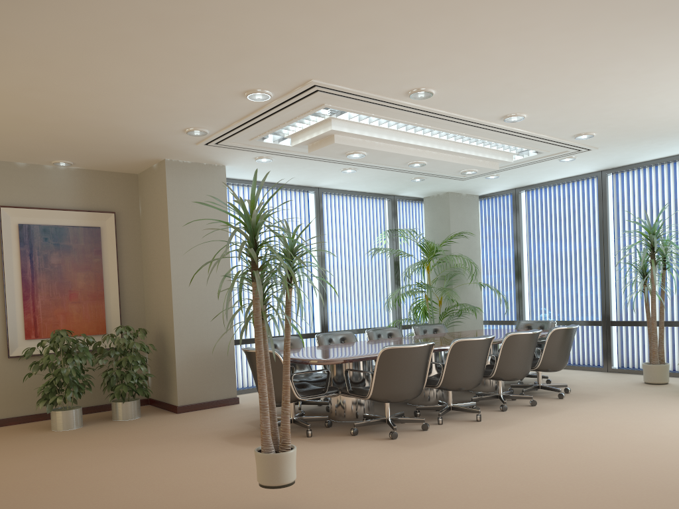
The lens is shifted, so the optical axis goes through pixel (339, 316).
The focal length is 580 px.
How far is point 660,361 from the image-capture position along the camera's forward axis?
25.1 ft

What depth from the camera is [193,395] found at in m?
7.15

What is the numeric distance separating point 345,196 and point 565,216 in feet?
11.7

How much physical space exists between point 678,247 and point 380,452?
17.3 feet

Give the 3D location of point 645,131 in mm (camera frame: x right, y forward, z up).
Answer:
(3483, 6655, 2108)

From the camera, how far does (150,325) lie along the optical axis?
759 cm

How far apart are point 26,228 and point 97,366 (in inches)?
71.1

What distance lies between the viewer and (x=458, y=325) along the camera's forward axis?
33.3 feet

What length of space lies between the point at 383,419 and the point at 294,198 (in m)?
4.57

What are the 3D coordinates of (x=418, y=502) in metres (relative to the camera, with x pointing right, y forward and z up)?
(0.49, 3.66, -1.16)

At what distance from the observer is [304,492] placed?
393 centimetres

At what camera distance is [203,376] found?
7.22m

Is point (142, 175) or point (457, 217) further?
point (457, 217)

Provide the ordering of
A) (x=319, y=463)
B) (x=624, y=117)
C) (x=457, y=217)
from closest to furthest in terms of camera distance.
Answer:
(x=319, y=463) → (x=624, y=117) → (x=457, y=217)

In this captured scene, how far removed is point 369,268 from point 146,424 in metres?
4.77

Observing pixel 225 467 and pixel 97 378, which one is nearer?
pixel 225 467

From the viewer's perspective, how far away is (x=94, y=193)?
7.33 meters

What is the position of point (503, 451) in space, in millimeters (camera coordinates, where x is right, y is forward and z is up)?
(1332, 4744, -1090)

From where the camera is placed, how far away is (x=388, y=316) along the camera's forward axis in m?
10.2

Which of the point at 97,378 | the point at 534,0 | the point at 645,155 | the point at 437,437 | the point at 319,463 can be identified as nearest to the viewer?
the point at 534,0

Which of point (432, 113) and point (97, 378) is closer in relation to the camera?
point (432, 113)

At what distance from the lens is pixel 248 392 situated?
835 cm

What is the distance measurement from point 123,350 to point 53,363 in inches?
30.0
